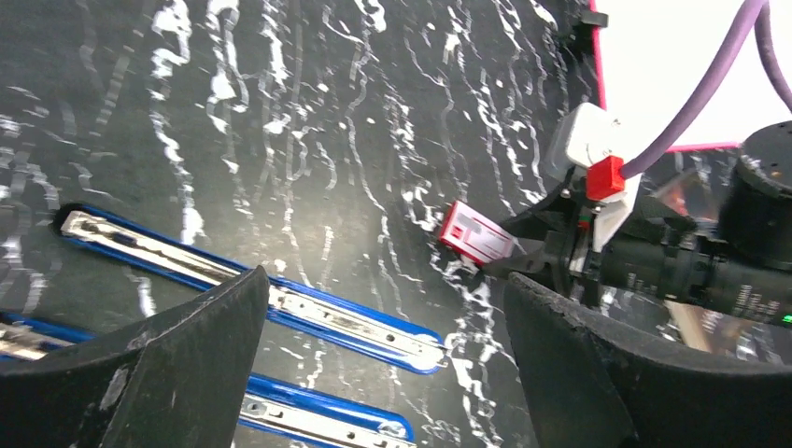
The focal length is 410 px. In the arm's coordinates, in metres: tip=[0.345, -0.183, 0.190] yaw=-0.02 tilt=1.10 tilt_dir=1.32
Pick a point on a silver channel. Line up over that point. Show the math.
Silver channel: pixel (265, 413)
Going straight down, the gripper lands at: (298, 287)
Gap right in the picture: about -0.018 m
Gap up in the picture: about -0.083 m
Picture right, in the arm's axes = (cos(yaw), sin(yaw)) = (cos(-0.02), sin(-0.02)) = (1.000, -0.020)
Picture up, in the arm's axes = (-sin(yaw), cos(yaw)) = (0.020, 1.000)
Move = gap right * picture right + gap up * picture up = -0.018 * (1.000, -0.020) + (-0.083) * (0.020, 1.000) = (-0.020, -0.083) m
New position = tip + move = (0.345, -0.183) + (-0.020, -0.083) = (0.325, -0.266) m
Distance to move = sqrt((-0.020)^2 + (-0.083)^2) = 0.085 m
Lined up to begin with (within 0.02 m)? 0.085 >= 0.02, so no
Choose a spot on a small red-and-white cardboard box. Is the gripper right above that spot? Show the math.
Small red-and-white cardboard box: pixel (476, 238)
Going straight down, the gripper lands at: (298, 287)
Gap right in the picture: about 0.162 m
Gap up in the picture: about 0.046 m
Picture right, in the arm's axes = (cos(yaw), sin(yaw)) = (cos(-0.02), sin(-0.02)) = (1.000, -0.020)
Picture up, in the arm's axes = (-sin(yaw), cos(yaw)) = (0.020, 1.000)
Move = gap right * picture right + gap up * picture up = 0.162 * (1.000, -0.020) + 0.046 * (0.020, 1.000) = (0.163, 0.043) m
New position = tip + move = (0.345, -0.183) + (0.163, 0.043) = (0.508, -0.140) m
Distance to move = sqrt(0.163^2 + 0.043^2) = 0.169 m
Lined up (within 0.02 m)? 0.169 >= 0.02, so no
